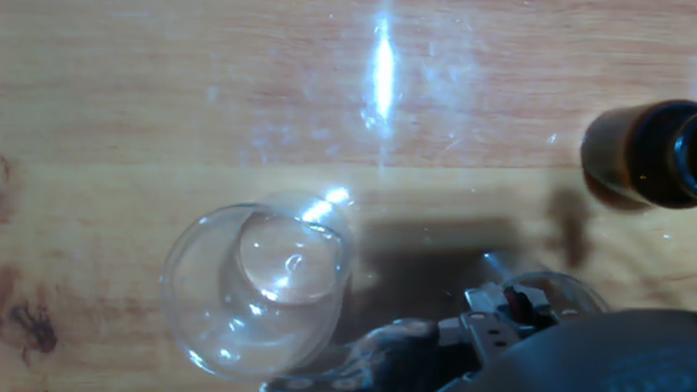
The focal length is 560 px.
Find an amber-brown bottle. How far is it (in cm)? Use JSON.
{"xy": [675, 152], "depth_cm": 25.4}
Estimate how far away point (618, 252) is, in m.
0.36
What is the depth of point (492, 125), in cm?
35.2
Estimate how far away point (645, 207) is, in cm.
35.7
